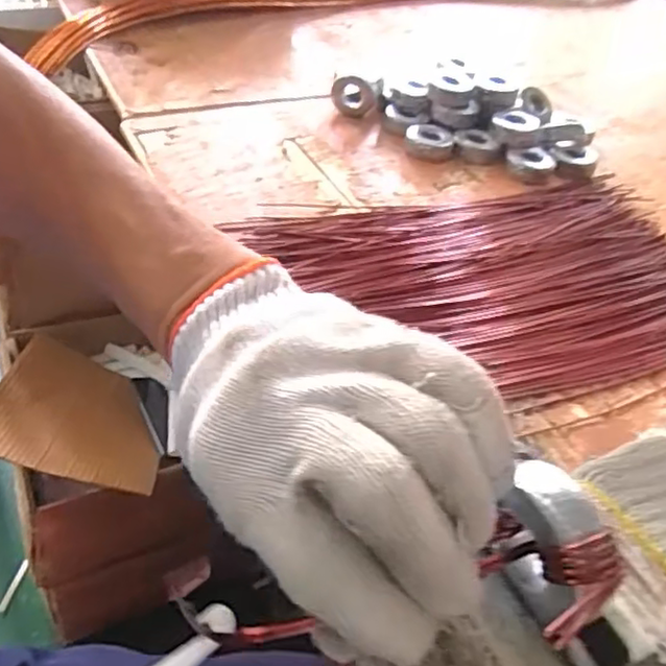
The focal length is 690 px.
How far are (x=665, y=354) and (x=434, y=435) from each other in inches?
16.49

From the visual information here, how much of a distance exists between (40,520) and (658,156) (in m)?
0.868

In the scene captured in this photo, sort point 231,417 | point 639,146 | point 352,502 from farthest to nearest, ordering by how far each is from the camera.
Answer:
point 639,146
point 231,417
point 352,502

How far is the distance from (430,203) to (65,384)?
62.9 centimetres

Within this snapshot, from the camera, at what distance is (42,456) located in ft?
2.768

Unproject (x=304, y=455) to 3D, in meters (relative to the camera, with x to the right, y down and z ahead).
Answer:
(-0.009, 0.035, 0.210)

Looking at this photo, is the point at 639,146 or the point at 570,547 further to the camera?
the point at 639,146

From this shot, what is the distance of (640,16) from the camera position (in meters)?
1.226

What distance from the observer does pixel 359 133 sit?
766mm

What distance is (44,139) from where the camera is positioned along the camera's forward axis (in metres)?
0.295

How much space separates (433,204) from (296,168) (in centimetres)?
14.5

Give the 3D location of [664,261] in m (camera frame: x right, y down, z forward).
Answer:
(0.299, -0.067, 0.632)

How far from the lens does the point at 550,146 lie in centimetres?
74.2

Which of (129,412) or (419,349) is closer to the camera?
(419,349)

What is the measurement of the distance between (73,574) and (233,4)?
837mm

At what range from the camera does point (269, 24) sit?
0.997m

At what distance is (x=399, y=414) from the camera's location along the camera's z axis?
0.212 m

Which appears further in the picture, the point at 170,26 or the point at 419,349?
the point at 170,26

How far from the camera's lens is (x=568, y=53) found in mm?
1049

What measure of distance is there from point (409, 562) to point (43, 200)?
213 millimetres

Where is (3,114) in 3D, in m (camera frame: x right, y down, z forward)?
(-0.149, -0.099, 0.294)

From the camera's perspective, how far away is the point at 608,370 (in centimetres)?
53.2

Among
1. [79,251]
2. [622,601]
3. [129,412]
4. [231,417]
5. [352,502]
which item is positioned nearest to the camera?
[352,502]
